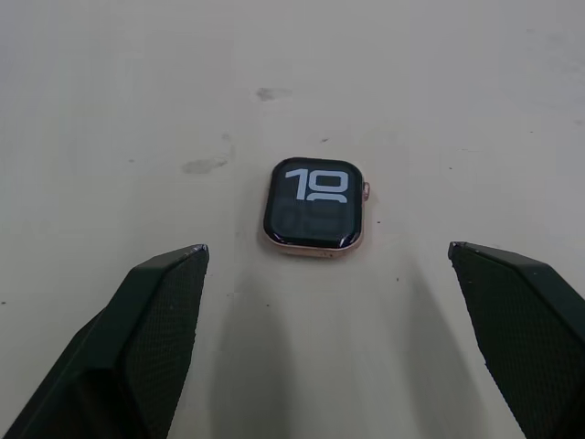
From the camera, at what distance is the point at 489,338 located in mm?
83

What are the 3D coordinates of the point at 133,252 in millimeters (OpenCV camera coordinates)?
(-57, 13, 130)

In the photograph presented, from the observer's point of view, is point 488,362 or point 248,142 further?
point 248,142

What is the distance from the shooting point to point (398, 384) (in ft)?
0.34

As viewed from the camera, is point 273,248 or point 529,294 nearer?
point 529,294

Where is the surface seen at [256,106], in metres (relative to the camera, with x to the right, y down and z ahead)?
(-0.017, -0.054, 0.173)

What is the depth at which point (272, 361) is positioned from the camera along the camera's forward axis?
10.8 centimetres

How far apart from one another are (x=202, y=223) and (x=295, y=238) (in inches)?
1.51

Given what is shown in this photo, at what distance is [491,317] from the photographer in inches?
3.21

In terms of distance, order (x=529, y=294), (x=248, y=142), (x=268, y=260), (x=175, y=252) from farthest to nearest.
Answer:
(x=248, y=142) → (x=268, y=260) → (x=175, y=252) → (x=529, y=294)

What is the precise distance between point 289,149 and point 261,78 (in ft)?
0.17

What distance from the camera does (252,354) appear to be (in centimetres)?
10.9

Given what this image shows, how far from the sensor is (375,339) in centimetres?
11.1

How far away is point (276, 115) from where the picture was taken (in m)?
0.17

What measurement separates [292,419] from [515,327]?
6.3 cm

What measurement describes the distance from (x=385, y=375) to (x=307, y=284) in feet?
0.12

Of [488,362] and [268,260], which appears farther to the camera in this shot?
[268,260]

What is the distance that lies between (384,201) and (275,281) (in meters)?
0.05

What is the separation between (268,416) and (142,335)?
0.06 m

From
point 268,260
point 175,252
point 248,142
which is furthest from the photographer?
point 248,142

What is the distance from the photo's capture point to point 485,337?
8.4cm

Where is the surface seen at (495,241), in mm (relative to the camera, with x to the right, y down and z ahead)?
(74, 9, 129)

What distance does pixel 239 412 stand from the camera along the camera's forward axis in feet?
0.33
